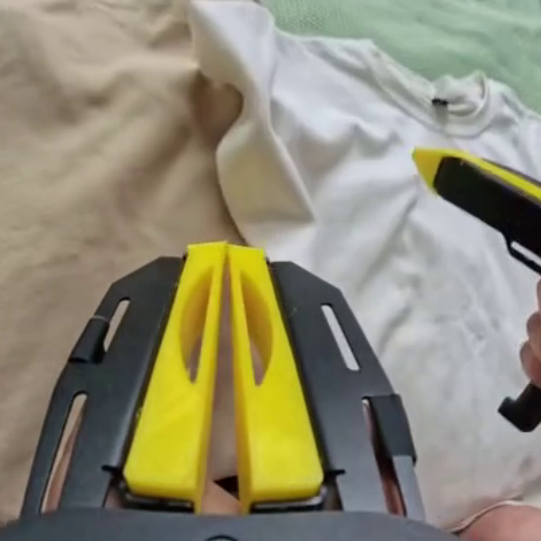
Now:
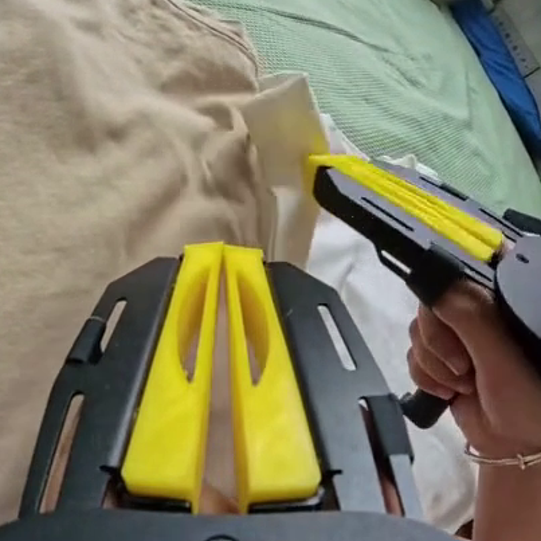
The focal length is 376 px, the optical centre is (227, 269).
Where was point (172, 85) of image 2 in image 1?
[163, 39]
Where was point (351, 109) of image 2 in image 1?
[400, 31]
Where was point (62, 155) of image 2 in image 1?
[44, 132]
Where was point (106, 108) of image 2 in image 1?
[83, 78]
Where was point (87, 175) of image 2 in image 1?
[72, 145]
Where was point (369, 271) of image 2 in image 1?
[437, 206]
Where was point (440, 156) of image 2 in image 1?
[516, 70]
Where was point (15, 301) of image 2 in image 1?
[7, 273]
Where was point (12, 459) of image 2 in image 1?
[16, 418]
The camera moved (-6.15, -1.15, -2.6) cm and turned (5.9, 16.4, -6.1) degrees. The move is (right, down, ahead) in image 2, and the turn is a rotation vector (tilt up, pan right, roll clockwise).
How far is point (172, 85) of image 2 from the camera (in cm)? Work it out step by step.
Same point in image 1: (163, 39)
Lens distortion: too large to triangulate
Depth by eye ≈ 27.7 cm
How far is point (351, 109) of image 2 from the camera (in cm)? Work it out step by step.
Same point in image 1: (400, 31)
Lens distortion: too large to triangulate
Depth by eye ≈ 57.3 cm
